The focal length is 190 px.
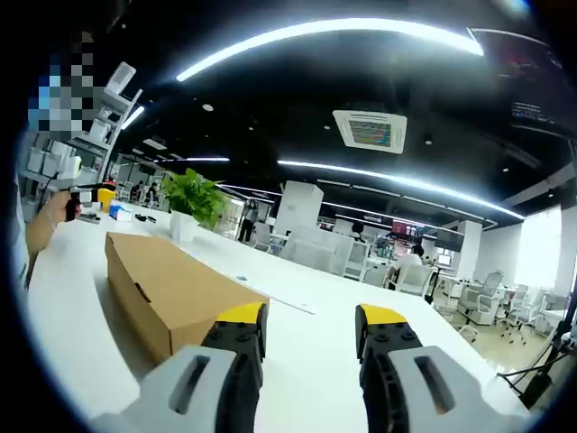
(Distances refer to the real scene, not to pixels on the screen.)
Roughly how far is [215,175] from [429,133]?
18.041 feet

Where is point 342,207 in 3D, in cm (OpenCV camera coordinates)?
(108.9, -33.5, 532.1)

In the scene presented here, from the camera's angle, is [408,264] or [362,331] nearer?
[362,331]

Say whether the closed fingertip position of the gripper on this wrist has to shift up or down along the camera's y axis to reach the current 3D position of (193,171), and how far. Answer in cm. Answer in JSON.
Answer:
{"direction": "up", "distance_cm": 27.3}

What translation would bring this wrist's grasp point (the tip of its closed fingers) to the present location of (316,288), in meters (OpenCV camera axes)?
(0.039, 0.206, 0.565)

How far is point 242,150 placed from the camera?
4.389 m

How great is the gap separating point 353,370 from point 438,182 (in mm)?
4102

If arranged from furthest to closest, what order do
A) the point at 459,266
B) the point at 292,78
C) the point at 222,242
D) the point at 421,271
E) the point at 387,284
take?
the point at 459,266
the point at 387,284
the point at 421,271
the point at 292,78
the point at 222,242

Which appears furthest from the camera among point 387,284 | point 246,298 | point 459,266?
point 459,266

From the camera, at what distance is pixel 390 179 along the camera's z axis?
12.493ft

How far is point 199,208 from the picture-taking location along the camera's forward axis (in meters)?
0.760

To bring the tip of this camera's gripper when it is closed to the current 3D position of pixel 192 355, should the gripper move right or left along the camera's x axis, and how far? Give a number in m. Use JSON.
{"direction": "left", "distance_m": 0.055}

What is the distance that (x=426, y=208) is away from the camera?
4.709 m

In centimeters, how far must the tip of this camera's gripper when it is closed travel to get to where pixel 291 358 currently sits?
19.2

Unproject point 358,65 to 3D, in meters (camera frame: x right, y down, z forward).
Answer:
(0.578, -1.636, 1.452)

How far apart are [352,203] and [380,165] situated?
189.5 cm

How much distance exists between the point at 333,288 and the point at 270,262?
1.141 ft

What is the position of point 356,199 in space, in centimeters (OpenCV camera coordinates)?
(148.8, -56.2, 520.2)

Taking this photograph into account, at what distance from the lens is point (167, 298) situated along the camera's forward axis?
13.9cm

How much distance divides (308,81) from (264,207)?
4.072 m

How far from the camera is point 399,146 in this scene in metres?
2.404

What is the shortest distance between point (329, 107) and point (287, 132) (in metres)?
1.133

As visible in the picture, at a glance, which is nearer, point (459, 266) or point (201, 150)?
point (459, 266)

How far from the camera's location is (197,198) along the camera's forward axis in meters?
0.748

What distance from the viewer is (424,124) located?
76.22 inches

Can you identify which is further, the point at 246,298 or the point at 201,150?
the point at 201,150

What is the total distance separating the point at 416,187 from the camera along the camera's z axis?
12.488 ft
